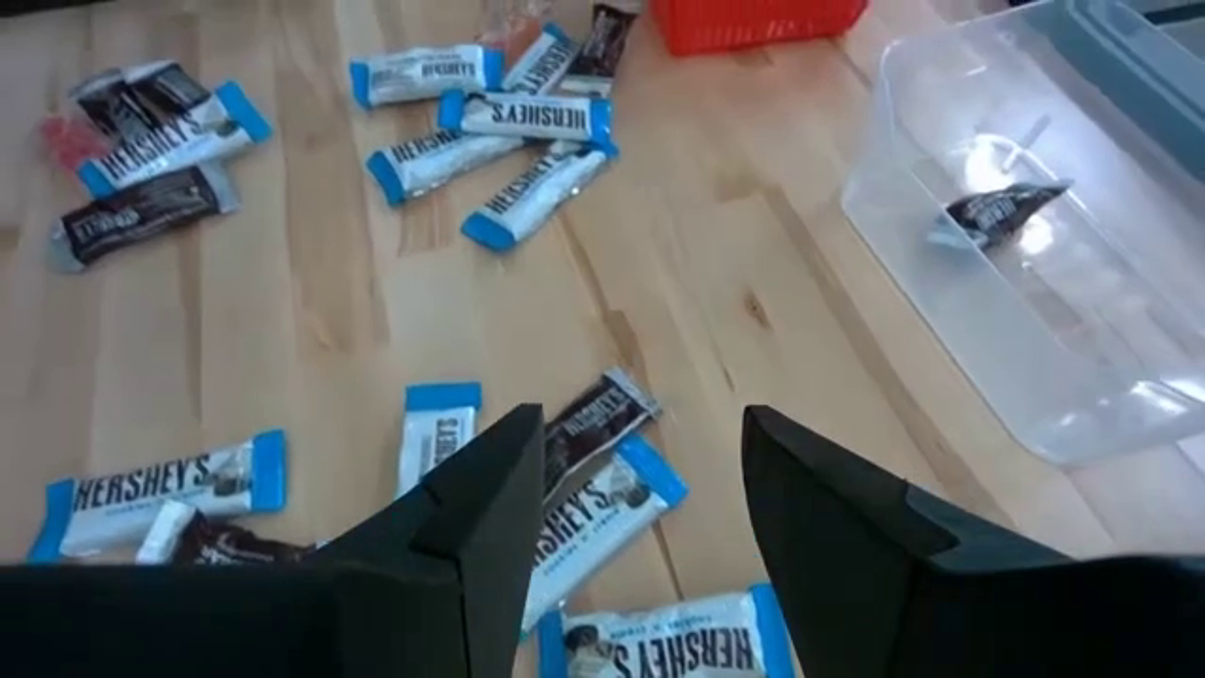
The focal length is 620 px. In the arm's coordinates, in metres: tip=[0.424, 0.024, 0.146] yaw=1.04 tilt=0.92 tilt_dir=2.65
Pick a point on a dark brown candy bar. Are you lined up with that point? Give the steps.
Dark brown candy bar: at (612, 407)
Spot straight below the gripper: (644, 587)
Error right in the image ≈ -0.012 m
Error up in the image ≈ 0.070 m
Image right, in the arm's axes = (cos(yaw), sin(yaw)) = (cos(1.04), sin(1.04)) = (0.506, 0.862)
Image up, in the arm's axes = (-sin(yaw), cos(yaw)) = (-0.862, 0.506)
Move = error right × image right + error up × image up = -0.012 × (0.506, 0.862) + 0.070 × (-0.862, 0.506) = (-0.066, 0.025) m
Target = tip + move = (0.424, 0.024) + (-0.066, 0.025) = (0.358, 0.049) m
Distance to move = √((-0.066)² + 0.025²) = 0.071 m
Lined up (within 0.02 m)? 0.071 ≥ 0.02, so no
